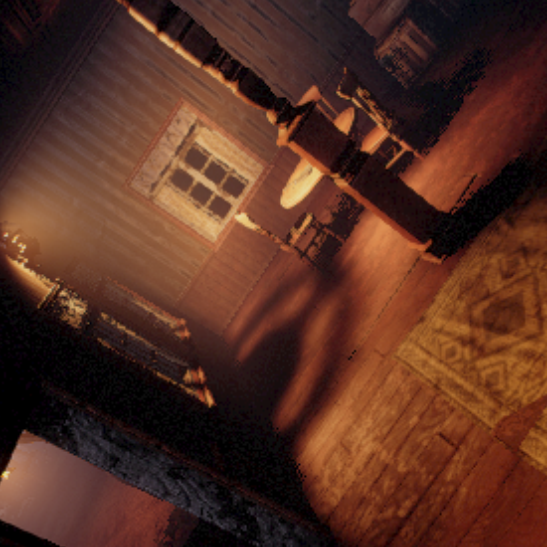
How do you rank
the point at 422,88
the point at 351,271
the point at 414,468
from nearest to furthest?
the point at 414,468 → the point at 351,271 → the point at 422,88

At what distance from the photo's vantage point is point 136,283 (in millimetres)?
9857

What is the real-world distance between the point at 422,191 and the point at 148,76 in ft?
15.8

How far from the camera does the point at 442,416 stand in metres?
4.04

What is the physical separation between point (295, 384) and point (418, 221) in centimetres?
219

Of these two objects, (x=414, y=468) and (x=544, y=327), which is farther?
(x=414, y=468)

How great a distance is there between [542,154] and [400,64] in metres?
4.52

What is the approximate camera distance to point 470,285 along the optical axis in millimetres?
4659

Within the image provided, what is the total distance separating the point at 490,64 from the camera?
23.1 feet

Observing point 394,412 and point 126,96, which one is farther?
point 126,96

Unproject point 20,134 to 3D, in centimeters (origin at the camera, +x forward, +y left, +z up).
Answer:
(918, 343, 186)

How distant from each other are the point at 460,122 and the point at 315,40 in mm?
3857

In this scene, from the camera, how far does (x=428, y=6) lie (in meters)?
9.10

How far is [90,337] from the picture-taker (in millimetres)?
5243

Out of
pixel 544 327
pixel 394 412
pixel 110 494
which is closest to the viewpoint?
pixel 544 327

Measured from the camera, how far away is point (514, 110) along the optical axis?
19.2 feet

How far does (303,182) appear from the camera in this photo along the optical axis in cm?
759

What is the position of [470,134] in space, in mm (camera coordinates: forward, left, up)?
(6395, -1968, 1354)

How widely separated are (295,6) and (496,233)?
6.30 meters

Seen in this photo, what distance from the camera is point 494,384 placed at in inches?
148

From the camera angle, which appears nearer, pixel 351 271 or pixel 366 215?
pixel 351 271

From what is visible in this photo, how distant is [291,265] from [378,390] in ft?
14.1

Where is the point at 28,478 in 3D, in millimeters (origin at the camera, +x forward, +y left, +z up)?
(26524, 10216, -8679)
